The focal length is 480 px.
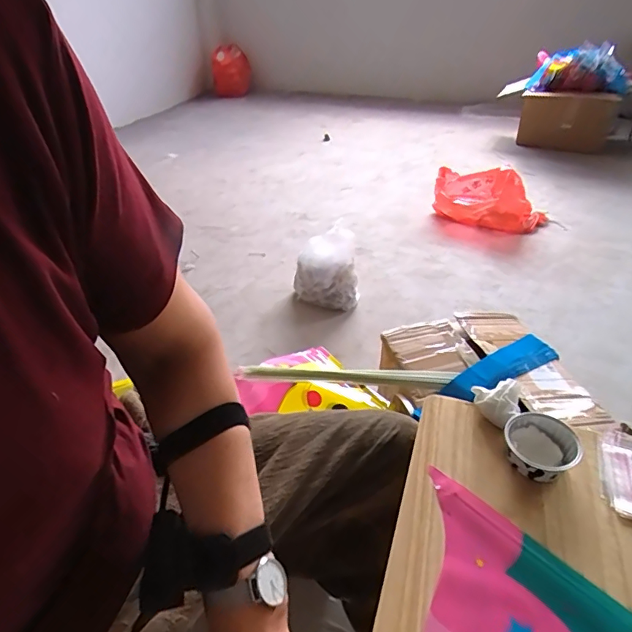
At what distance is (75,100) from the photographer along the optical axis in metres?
0.24

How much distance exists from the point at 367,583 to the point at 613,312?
148.4 cm

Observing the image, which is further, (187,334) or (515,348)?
(515,348)

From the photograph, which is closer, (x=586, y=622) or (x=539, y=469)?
(x=586, y=622)

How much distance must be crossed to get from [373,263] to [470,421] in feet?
4.85

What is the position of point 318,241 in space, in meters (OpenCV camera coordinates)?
(0.010, -0.275, 1.787)

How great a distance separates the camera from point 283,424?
0.61 meters

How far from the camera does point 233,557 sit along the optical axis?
35.0 cm

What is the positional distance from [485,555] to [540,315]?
134.6 centimetres

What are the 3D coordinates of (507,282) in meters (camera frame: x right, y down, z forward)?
(0.792, -0.140, 1.994)

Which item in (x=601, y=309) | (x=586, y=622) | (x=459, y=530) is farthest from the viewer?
(x=601, y=309)

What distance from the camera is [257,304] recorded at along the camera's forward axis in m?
1.82

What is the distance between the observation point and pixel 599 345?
1.59 metres

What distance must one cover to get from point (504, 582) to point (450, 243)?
1982mm

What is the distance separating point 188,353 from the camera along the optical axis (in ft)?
1.27

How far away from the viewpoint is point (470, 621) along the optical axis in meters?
0.44

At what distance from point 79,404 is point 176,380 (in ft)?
0.38

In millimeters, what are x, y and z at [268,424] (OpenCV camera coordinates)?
(-59, 136, 604)

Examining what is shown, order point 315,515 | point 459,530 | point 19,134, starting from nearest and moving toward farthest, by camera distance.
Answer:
point 19,134 → point 459,530 → point 315,515

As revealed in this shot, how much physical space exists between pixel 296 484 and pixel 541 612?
0.26 meters

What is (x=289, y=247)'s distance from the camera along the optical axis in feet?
7.25

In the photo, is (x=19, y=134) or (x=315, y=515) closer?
(x=19, y=134)

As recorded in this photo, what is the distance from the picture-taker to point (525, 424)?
0.60m
